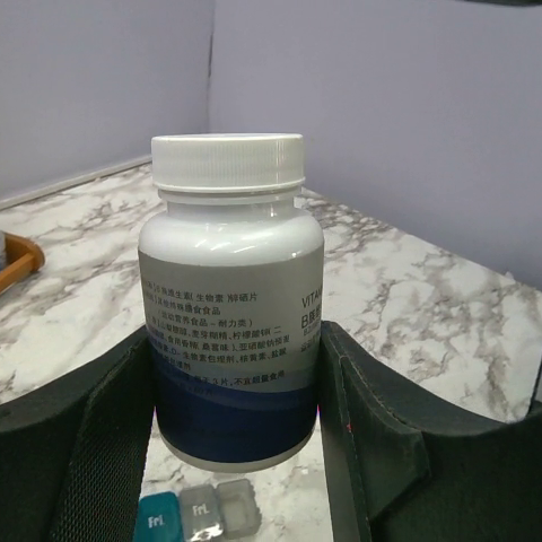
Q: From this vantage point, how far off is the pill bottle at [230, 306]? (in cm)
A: 10.2 cm, roughly.
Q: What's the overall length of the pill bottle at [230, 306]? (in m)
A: Roughly 0.086 m.
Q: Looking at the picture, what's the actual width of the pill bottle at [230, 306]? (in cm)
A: Roughly 4.6 cm.
